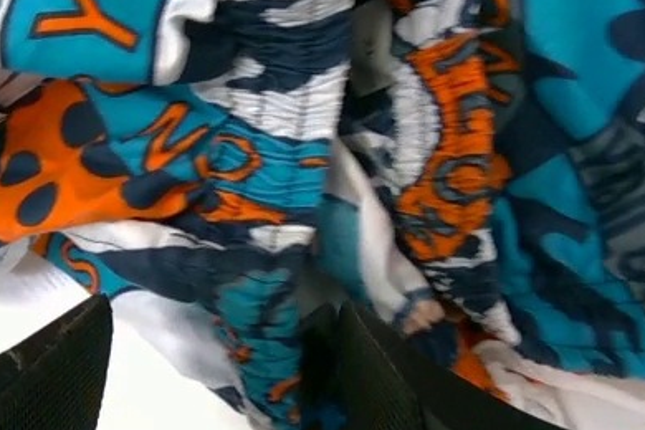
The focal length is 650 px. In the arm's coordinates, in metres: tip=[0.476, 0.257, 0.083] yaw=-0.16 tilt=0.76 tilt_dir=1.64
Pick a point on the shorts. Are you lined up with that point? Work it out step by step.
Shorts: at (283, 333)
Where the gripper would land, going straight down: (222, 311)
Offset right in the picture ≈ 0.016 m
Offset up in the picture ≈ -0.003 m
Picture right, in the arm's axes = (cos(yaw), sin(yaw)) = (cos(-0.16), sin(-0.16)) = (0.987, -0.159)
Picture up, in the arm's axes = (-sin(yaw), cos(yaw)) = (0.159, 0.987)
Move = offset right × picture right + offset up × picture up = 0.016 × (0.987, -0.159) + (-0.003) × (0.159, 0.987) = (0.015, -0.006) m
Goal = tip + move = (0.476, 0.257) + (0.015, -0.006) = (0.491, 0.251) m
Distance to move = √(0.015² + (-0.006)²) = 0.016 m
Lined up (within 0.02 m)? 0.016 < 0.02, so yes
